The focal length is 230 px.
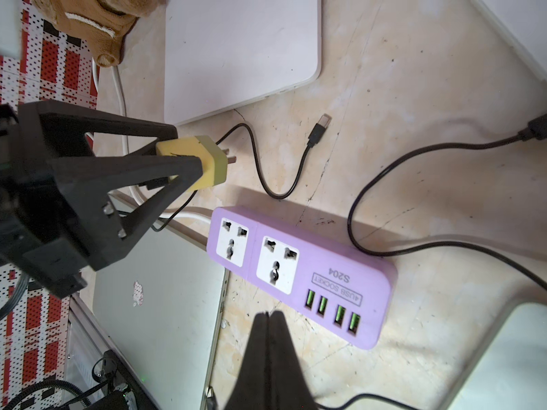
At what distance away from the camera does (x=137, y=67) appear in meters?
0.36

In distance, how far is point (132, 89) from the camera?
372mm

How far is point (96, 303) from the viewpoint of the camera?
0.40 metres

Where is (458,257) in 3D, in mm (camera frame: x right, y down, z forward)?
(114, 30, 146)

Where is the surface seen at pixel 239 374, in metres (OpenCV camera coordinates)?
(-0.010, 0.047, 0.068)

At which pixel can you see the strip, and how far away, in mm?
(299, 270), 170 mm

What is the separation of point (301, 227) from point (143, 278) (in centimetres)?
25.2

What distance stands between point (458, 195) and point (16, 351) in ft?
2.48

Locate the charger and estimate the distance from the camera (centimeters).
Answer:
[212, 160], 17.8 centimeters

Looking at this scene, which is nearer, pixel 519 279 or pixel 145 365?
pixel 519 279

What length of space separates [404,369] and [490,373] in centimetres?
4.7

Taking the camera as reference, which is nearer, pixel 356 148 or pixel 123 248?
pixel 123 248

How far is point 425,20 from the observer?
0.15 m

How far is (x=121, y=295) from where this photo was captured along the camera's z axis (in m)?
0.36

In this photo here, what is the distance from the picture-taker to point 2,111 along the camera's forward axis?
13.2cm

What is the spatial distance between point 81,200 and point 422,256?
200 mm

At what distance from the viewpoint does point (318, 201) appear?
7.66 inches

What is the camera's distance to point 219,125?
259 mm

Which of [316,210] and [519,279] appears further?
[316,210]
